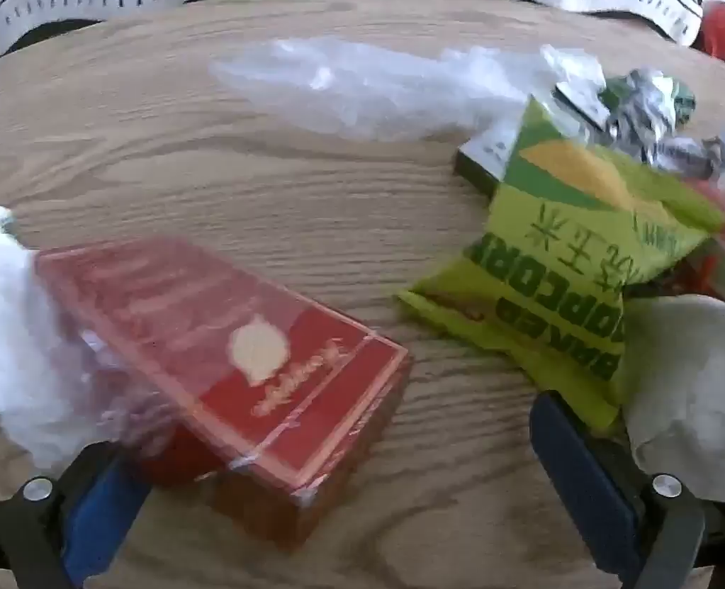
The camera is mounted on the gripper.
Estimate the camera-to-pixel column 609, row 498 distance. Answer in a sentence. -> Pixel column 609, row 498 is at a depth of 68 mm.
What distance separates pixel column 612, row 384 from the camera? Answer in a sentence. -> The camera is separated from pixel column 612, row 384 by 121 mm.
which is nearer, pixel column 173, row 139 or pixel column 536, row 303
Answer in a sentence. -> Of pixel column 173, row 139 and pixel column 536, row 303, the one in front from the camera's view is pixel column 536, row 303.
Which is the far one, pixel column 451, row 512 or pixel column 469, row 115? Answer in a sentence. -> Of pixel column 451, row 512 and pixel column 469, row 115, the camera is farther from pixel column 469, row 115.
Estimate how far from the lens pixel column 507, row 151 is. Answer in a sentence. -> Pixel column 507, row 151 has a depth from the camera of 173 mm.
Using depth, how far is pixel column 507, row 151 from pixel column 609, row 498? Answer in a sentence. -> distance from pixel column 507, row 151 to pixel column 609, row 498 is roughly 146 mm
